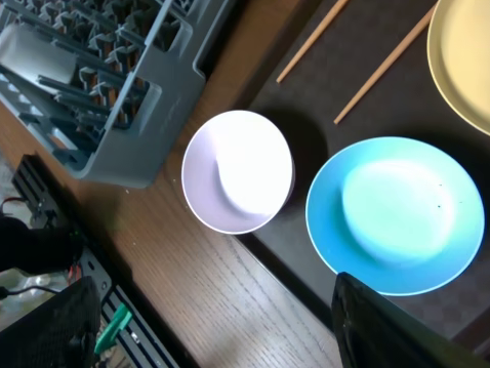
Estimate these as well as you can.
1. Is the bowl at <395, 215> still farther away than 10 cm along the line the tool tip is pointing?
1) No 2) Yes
2) Yes
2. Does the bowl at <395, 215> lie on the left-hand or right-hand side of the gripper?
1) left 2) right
2) right
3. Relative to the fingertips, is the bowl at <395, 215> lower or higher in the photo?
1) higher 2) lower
1) higher
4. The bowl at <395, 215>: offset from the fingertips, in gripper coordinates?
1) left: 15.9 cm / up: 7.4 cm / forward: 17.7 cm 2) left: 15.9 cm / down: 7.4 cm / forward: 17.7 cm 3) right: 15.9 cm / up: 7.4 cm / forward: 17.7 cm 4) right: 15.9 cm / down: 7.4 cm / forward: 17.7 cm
4) right: 15.9 cm / down: 7.4 cm / forward: 17.7 cm
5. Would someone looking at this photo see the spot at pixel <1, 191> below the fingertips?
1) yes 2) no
2) no
